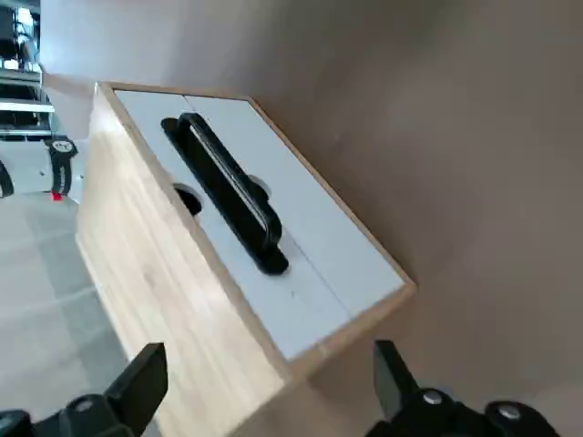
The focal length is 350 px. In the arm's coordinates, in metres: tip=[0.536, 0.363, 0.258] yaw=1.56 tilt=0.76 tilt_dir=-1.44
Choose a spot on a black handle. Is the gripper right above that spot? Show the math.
Black handle: at (240, 199)
Going straight down, the gripper lands at: (464, 235)
Offset right in the picture ≈ -0.136 m
Offset up in the picture ≈ 0.040 m
Picture right, in the arm's axes = (cos(yaw), sin(yaw)) = (cos(1.56), sin(1.56)) = (0.011, 1.000)
Picture up, in the arm's axes = (-sin(yaw), cos(yaw)) = (-1.000, 0.011)
Move = offset right × picture right + offset up × picture up = -0.136 × (0.011, 1.000) + 0.040 × (-1.000, 0.011) = (-0.041, -0.136) m
Target = tip + move = (0.536, 0.363) + (-0.041, -0.136) = (0.495, 0.227) m
Distance to move = √((-0.041)² + (-0.136)²) = 0.142 m
Lined up (within 0.02 m)? 0.142 ≥ 0.02, so no
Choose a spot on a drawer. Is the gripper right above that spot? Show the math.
Drawer: at (246, 331)
Going straight down, the gripper lands at: (464, 235)
Offset right in the picture ≈ -0.075 m
Offset up in the picture ≈ -0.042 m
Picture right, in the arm's axes = (cos(yaw), sin(yaw)) = (cos(1.56), sin(1.56)) = (0.011, 1.000)
Picture up, in the arm's axes = (-sin(yaw), cos(yaw)) = (-1.000, 0.011)
Move = offset right × picture right + offset up × picture up = -0.075 × (0.011, 1.000) + (-0.042) × (-1.000, 0.011) = (0.041, -0.075) m
Target = tip + move = (0.536, 0.363) + (0.041, -0.075) = (0.577, 0.288) m
Distance to move = √(0.041² + (-0.075)²) = 0.085 m
Lined up (within 0.02 m)? 0.085 ≥ 0.02, so no
